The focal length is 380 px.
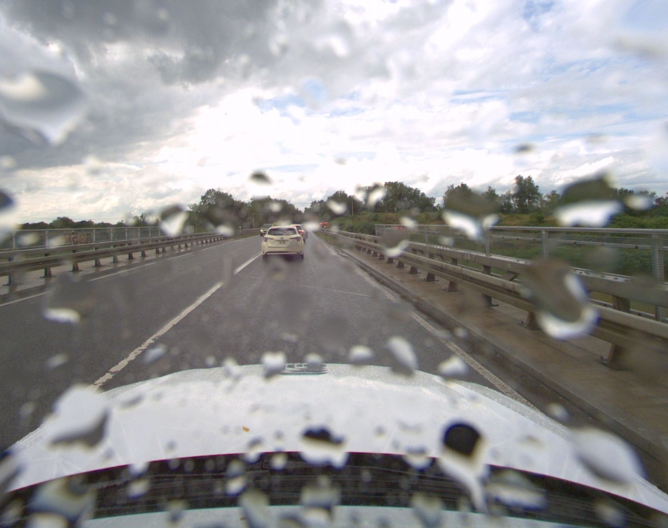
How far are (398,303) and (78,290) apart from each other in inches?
282

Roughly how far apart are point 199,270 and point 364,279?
5.44 meters

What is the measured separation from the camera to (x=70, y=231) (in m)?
15.9

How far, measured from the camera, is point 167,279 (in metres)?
10.1

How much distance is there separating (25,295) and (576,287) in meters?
9.92

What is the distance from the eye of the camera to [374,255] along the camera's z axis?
15927mm

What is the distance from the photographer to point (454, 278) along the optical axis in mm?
7402

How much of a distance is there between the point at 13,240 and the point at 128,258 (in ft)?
13.3

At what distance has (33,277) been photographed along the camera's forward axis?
32.8ft

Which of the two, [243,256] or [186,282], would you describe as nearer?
[186,282]

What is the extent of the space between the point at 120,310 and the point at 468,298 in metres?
6.20

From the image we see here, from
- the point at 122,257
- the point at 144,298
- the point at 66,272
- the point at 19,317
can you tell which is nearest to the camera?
the point at 19,317

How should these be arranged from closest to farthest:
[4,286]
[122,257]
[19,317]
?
[19,317]
[4,286]
[122,257]

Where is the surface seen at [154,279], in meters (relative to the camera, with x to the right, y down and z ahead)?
(-4.95, 0.43, 10.14)

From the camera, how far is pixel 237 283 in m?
9.52

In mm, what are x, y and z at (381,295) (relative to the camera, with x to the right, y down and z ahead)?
(929, 607, 8069)

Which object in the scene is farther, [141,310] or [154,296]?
[154,296]

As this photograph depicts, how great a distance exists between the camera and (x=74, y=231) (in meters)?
16.2

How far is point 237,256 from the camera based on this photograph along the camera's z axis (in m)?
17.8

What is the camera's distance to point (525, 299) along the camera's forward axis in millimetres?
5110

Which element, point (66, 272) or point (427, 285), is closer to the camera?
point (427, 285)

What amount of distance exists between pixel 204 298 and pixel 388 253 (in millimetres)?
6400

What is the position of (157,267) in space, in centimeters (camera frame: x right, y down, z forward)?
(-628, 13, 1308)
